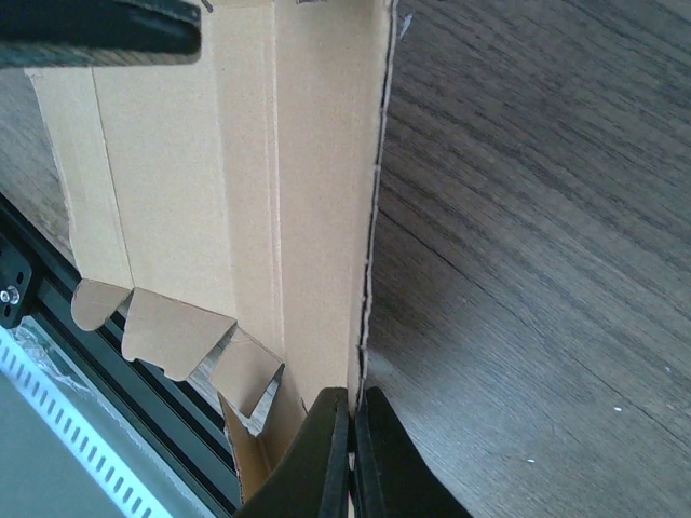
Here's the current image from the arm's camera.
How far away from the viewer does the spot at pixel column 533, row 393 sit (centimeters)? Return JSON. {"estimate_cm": 20.8}
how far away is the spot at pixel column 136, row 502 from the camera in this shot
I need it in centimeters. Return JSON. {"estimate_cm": 32.2}
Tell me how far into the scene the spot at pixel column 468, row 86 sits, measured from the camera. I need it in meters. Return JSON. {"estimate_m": 0.204}
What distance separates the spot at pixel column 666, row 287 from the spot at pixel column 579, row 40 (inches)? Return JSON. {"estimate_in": 4.6}
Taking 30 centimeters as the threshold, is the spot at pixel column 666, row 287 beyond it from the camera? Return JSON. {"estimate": false}
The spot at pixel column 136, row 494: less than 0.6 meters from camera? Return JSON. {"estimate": true}
